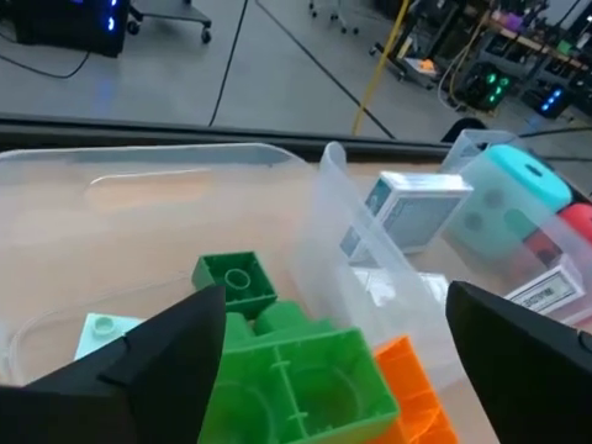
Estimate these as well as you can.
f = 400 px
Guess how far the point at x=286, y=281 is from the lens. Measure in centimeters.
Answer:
24.9
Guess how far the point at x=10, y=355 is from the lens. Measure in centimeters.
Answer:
16.0
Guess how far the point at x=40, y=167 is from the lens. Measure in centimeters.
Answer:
14.1
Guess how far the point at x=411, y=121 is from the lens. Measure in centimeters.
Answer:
331.2
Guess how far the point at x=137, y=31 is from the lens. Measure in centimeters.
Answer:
242.5
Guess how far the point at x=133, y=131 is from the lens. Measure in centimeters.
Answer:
27.1
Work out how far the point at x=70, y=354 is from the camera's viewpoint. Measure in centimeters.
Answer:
16.9
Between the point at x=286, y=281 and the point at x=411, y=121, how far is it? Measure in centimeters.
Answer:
332.6
